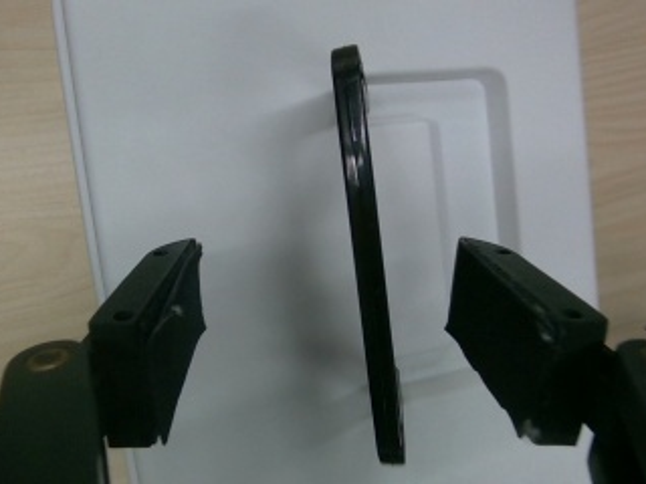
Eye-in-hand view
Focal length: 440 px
Input: The spot at pixel x=11, y=59 is how far from the spot at pixel x=5, y=253?
a: 42 centimeters
b: 22 centimeters
c: 11 centimeters
d: 83 centimeters
Output: c: 11 centimeters
Input: The spot at pixel x=43, y=245 is how far from the spot at pixel x=53, y=154?
a: 10 centimeters
b: 5 centimeters
Output: b: 5 centimeters
Input: The spot at pixel x=638, y=271 is how far from the spot at pixel x=73, y=186?
a: 60 centimeters
b: 42 centimeters
c: 30 centimeters
Output: b: 42 centimeters
Input: Is the spot at pixel x=53, y=154 in excess of 30 centimeters from the lens?
a: Yes
b: No
Output: b: No
